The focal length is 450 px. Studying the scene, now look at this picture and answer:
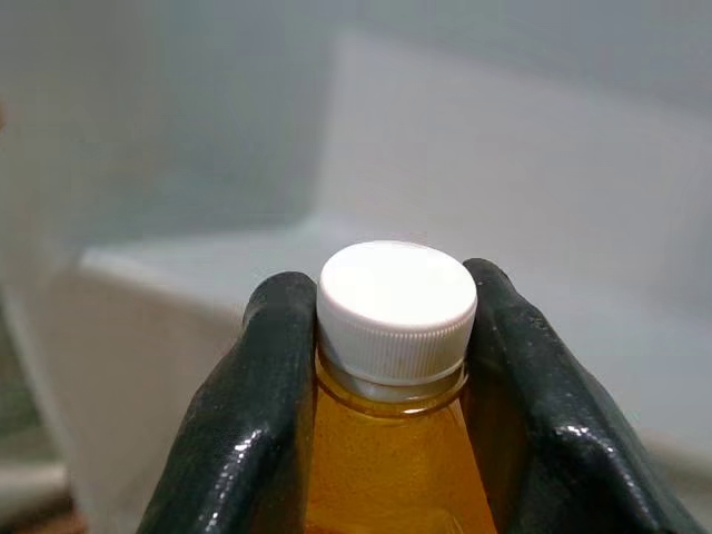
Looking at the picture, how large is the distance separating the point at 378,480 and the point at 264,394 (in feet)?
0.121

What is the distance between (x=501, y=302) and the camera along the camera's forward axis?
7.6 centimetres

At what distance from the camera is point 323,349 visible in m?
0.076

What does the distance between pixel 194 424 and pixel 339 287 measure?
0.030 meters

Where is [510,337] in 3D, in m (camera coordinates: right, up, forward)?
(0.024, -0.011, 0.069)

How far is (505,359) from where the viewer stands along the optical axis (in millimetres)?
67

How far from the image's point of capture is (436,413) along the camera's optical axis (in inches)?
3.02

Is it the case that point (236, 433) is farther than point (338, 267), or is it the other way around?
point (338, 267)

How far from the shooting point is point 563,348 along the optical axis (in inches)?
2.63

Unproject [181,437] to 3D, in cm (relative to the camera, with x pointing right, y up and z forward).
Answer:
(-2.3, -2.3, 5.9)

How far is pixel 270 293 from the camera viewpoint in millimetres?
80

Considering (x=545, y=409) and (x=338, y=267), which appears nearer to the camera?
(x=545, y=409)

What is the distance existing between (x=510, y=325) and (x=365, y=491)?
43 mm

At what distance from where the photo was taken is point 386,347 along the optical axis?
69 millimetres

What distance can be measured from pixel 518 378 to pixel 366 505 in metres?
0.045

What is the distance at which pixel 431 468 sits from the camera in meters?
0.081

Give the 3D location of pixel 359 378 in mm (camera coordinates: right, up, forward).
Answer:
(1, -19, 74)

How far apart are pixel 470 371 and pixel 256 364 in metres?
0.039

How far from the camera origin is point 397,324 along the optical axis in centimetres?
6.8

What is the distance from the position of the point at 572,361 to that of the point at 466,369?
0.020 m
